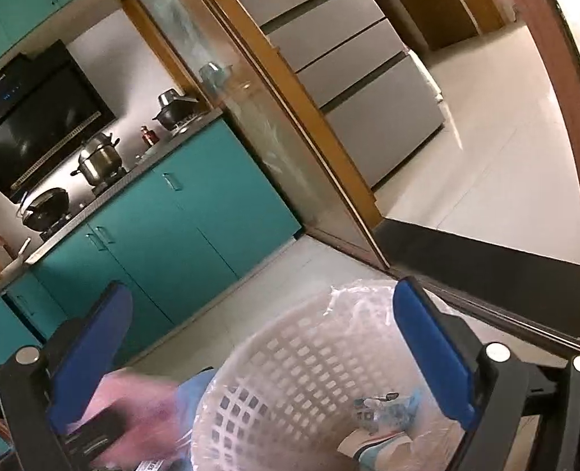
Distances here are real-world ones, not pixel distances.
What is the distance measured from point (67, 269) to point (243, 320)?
898 millimetres

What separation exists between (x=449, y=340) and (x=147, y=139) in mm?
2046

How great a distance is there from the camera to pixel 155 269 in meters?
1.594

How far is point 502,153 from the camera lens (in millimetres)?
1259

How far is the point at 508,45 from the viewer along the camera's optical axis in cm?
222.5

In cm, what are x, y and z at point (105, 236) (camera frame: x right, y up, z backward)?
(-87.4, -2.5, -148.1)

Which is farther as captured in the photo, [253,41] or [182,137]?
[182,137]

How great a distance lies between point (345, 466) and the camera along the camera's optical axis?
383 millimetres

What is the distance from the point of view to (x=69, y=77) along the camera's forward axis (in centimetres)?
146.5

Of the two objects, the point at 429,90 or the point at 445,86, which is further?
the point at 445,86

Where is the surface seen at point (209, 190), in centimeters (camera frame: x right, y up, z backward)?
(-38.5, 21.0, -161.3)

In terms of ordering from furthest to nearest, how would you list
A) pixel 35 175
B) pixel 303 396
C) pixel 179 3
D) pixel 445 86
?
pixel 445 86 → pixel 35 175 → pixel 179 3 → pixel 303 396

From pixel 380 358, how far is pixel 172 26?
149.5cm

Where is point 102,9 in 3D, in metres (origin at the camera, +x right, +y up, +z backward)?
(-1.142, 1.352, -1.547)

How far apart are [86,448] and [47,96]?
2007 mm

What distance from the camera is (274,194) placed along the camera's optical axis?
1727mm

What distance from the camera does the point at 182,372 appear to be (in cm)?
137.3

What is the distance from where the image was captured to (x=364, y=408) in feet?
1.362

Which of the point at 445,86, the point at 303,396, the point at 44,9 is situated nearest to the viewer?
the point at 303,396

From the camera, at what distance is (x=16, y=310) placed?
3.561 feet

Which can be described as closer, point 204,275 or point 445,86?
point 204,275

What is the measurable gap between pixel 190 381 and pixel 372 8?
6.175 ft

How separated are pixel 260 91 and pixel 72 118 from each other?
1.362 meters
